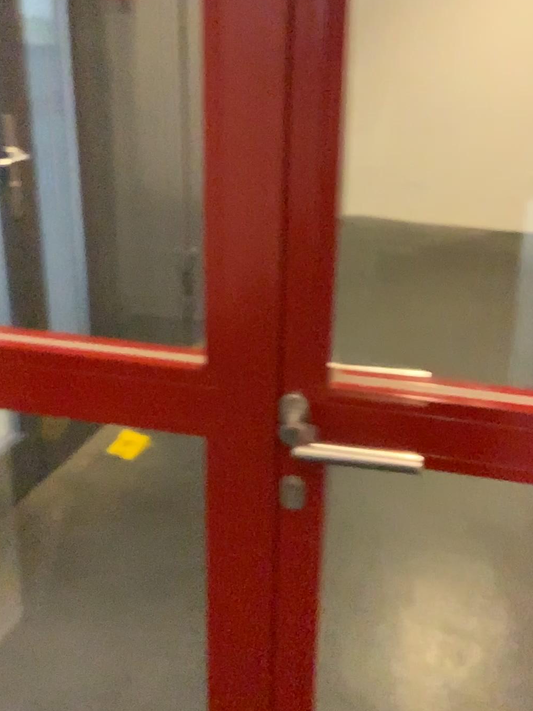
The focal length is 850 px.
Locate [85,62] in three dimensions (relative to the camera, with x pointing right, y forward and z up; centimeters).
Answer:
(-60, 275, 96)

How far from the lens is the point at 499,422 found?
0.98 meters

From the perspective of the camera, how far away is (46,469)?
2.77 m

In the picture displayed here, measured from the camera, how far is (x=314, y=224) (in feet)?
3.00

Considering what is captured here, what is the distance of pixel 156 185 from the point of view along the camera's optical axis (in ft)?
9.50

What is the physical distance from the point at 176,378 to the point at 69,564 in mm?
1522

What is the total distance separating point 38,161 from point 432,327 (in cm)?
207

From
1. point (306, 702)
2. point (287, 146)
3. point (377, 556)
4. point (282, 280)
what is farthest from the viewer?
point (377, 556)

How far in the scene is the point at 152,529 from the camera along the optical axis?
2.56 meters

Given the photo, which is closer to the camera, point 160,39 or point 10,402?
point 10,402

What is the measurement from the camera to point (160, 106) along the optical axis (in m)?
2.79

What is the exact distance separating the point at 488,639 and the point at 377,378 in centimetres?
142

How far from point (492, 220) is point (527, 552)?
1.04 metres

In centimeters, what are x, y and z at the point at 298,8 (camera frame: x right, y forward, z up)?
(3, 81, 34)

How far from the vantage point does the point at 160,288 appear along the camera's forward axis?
9.95 ft

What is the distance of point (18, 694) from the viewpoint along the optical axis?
1.98 meters

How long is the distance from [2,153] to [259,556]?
153 cm

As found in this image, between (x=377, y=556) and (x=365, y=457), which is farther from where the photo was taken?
(x=377, y=556)

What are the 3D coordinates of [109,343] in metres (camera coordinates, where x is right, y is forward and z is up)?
(-0.20, 1.07, 0.02)

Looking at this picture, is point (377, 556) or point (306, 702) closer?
point (306, 702)

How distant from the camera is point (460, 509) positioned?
8.75 feet

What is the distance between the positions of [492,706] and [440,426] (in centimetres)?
127

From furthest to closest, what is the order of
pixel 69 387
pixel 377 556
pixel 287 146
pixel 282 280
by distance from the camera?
1. pixel 377 556
2. pixel 69 387
3. pixel 282 280
4. pixel 287 146
